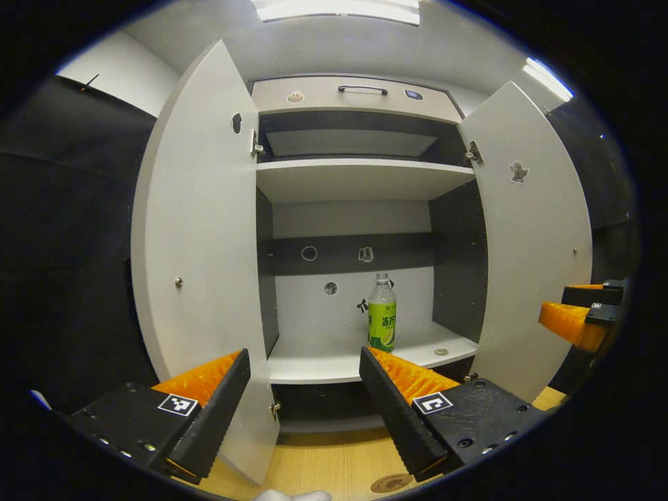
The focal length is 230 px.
Question: how far away is the bottle at x=381, y=312 from the camera in this shot
It may not be in the frame, in which case answer "not visible".
Answer: Maybe 426 millimetres.

